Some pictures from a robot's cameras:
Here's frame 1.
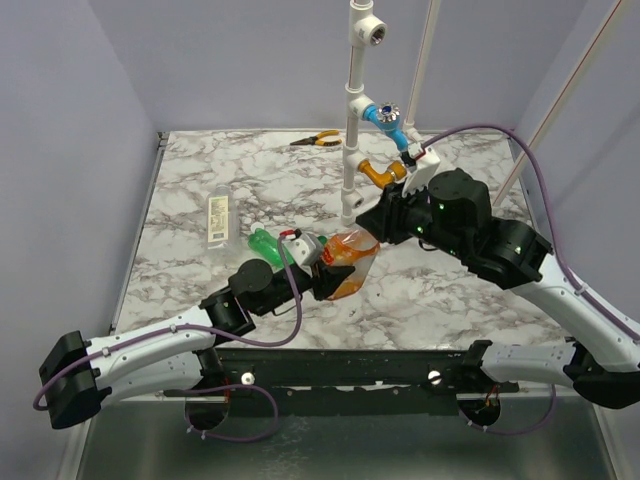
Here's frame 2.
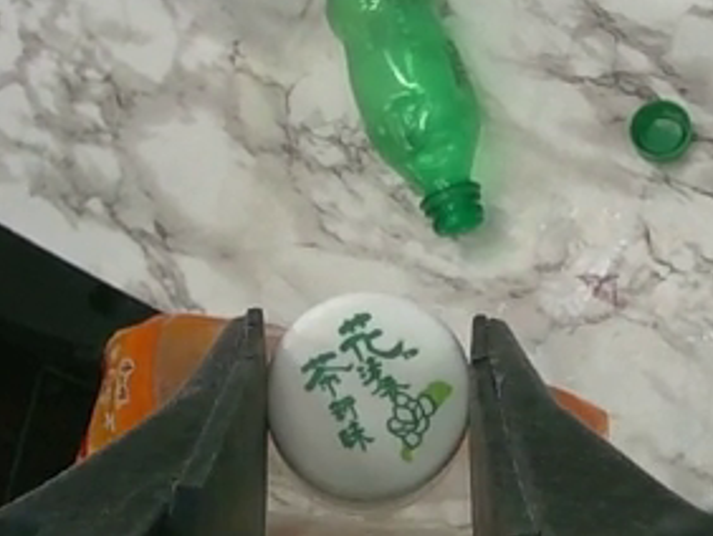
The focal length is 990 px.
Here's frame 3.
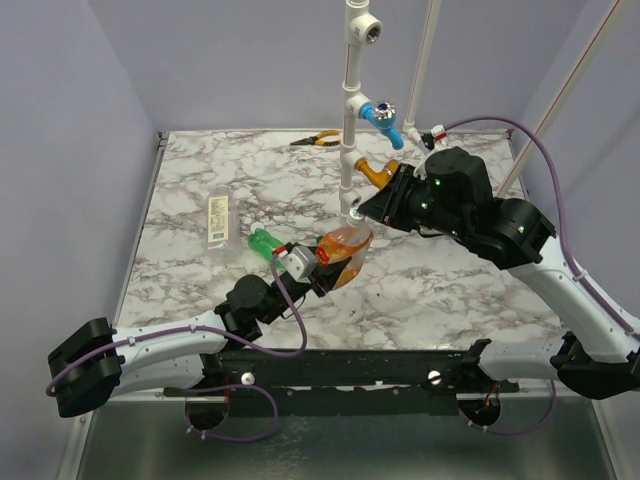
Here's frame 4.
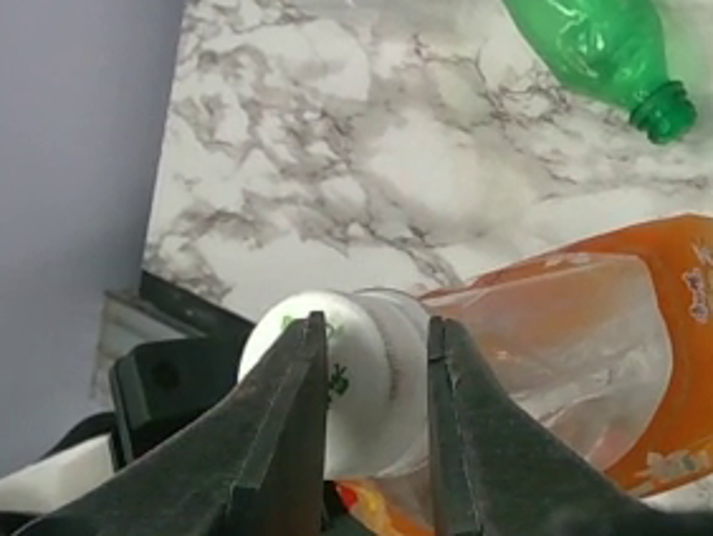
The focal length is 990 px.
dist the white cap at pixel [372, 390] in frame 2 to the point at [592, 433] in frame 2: 0.047 m
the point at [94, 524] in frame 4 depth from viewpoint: 0.078 m
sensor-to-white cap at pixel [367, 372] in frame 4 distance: 0.155 m
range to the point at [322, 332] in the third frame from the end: 0.140 m
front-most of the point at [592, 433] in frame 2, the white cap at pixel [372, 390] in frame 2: the point at [592, 433] in frame 2
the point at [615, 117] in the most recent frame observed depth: 0.522 m
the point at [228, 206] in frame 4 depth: 0.752 m
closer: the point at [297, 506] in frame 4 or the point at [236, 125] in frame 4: the point at [297, 506] in frame 4
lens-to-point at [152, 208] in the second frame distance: 0.604 m
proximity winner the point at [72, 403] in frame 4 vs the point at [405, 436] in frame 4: the point at [405, 436] in frame 4
